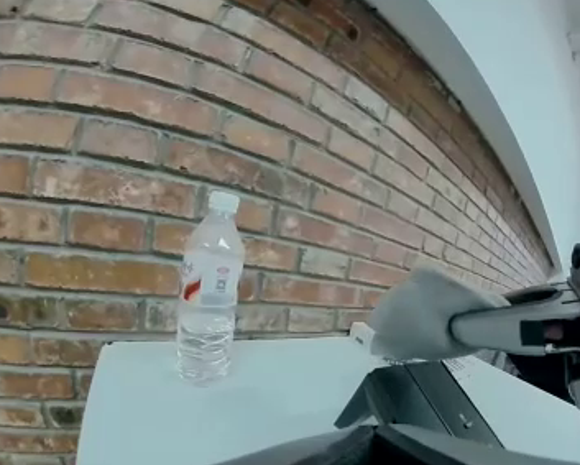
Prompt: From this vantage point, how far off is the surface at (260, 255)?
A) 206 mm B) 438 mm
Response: B

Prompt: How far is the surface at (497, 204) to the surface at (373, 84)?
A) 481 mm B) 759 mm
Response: B

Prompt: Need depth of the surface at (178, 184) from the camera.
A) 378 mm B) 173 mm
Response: A

